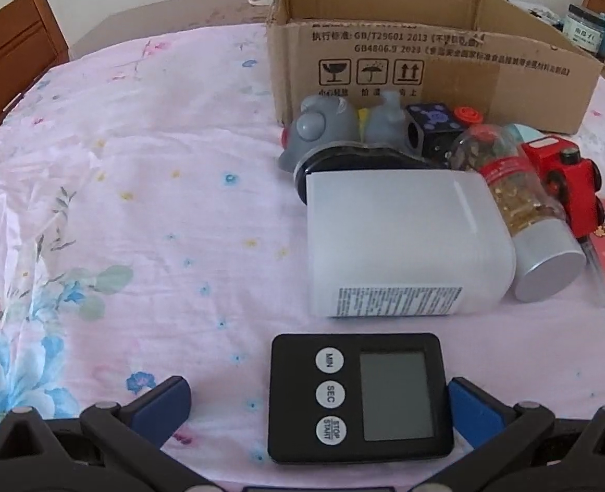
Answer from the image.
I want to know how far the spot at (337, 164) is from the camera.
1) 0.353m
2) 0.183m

2

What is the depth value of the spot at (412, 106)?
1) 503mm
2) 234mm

2

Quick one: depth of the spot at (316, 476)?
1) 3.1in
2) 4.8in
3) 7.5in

2

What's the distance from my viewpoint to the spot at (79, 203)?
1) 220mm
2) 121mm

1

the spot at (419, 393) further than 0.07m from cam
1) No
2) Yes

2

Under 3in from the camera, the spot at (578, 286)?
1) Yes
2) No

2

